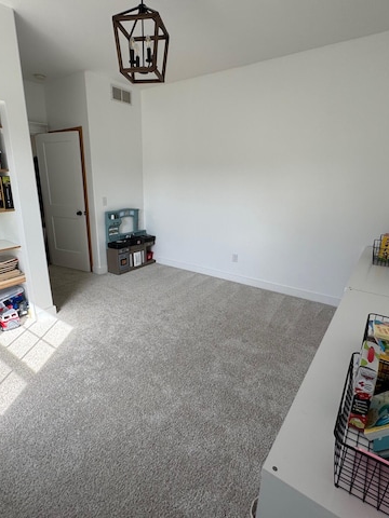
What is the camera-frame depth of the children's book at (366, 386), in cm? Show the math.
Edges: (367, 340), (359, 430)
True span across the line of sight: about 25.9 cm
Apparent span = sqrt((367 - 359)^2 + (430 - 340)^2) = 90 px
Focal length: about 270 px
Depth = focal length * true span / apparent span = 270 * 25.9 / 90 = 77.7 cm
